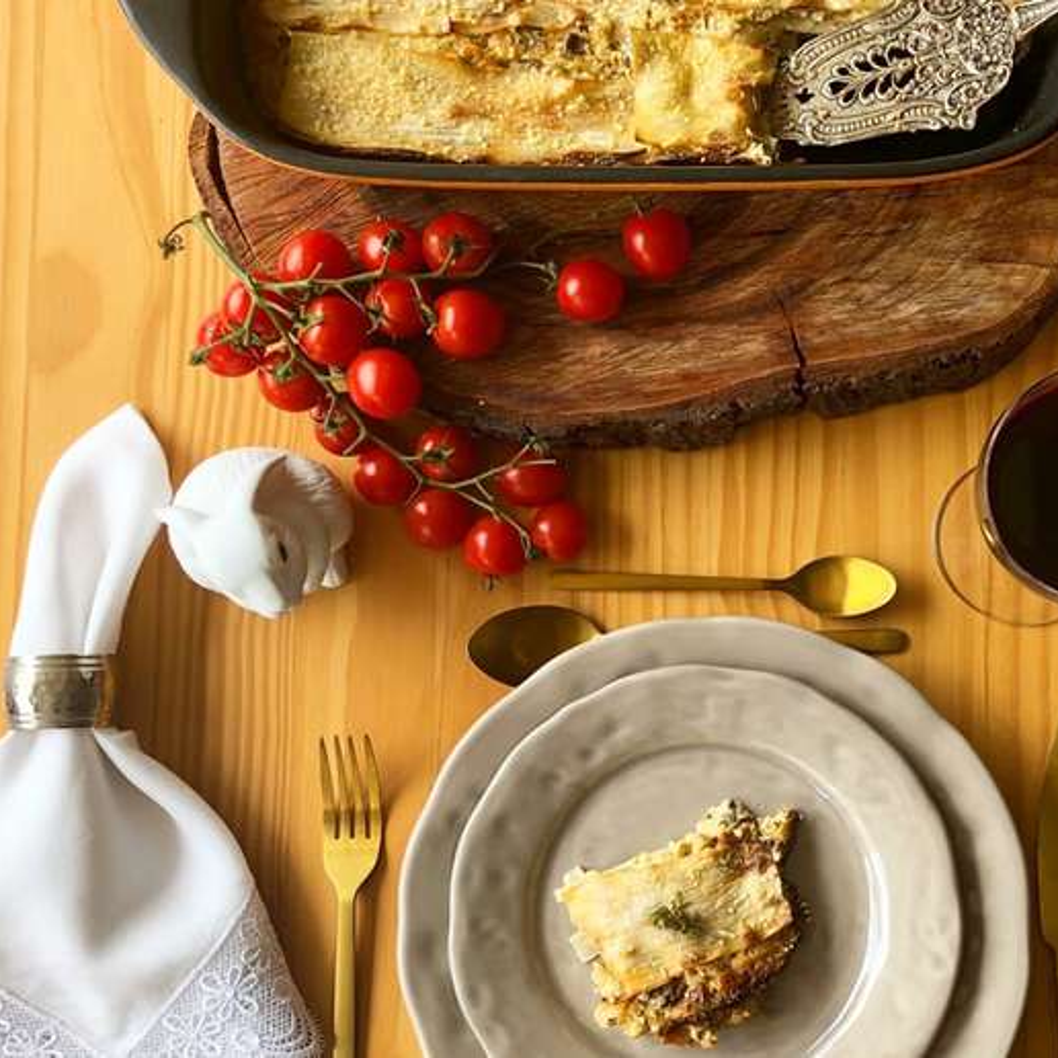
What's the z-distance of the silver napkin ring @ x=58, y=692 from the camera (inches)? about 35.8in
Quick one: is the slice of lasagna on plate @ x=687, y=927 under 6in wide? yep
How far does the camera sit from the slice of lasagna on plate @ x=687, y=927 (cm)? about 87.3cm
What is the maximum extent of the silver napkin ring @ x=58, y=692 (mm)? about 48mm
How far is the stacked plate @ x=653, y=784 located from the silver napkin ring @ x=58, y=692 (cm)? about 25.5cm
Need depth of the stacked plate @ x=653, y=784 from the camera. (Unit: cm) about 89.7cm
